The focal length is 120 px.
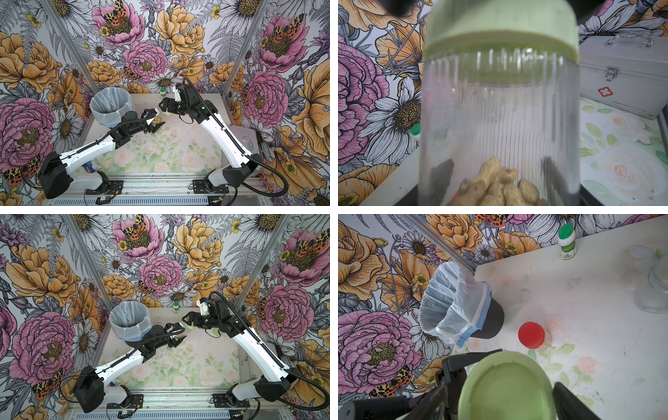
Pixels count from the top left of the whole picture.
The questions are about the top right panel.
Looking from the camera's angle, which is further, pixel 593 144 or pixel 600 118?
pixel 600 118

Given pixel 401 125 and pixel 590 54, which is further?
pixel 401 125

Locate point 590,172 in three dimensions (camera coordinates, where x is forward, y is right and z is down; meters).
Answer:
(0.305, 0.218, 0.163)

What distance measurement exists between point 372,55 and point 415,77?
0.12 m

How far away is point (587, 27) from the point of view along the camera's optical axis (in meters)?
0.49

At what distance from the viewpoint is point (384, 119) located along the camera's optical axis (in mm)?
388

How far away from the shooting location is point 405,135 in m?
0.45

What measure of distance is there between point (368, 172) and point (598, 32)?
3.137ft

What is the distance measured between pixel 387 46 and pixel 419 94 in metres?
0.17

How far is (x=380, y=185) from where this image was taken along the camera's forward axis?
15.81 inches

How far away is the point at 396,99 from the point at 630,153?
2.356 ft

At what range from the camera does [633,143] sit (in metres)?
0.33

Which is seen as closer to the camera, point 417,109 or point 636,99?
point 636,99

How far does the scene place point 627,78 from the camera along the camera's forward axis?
1.138ft

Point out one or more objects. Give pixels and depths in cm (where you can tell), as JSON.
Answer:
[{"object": "ribbed clear jar", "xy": [499, 116]}, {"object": "metal first-aid case", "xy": [626, 74], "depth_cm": 34.2}]

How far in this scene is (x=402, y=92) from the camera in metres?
0.41

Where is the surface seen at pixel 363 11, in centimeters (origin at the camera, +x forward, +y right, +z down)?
(30.5, -38.4, -23.7)

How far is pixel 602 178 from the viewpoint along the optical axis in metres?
0.29
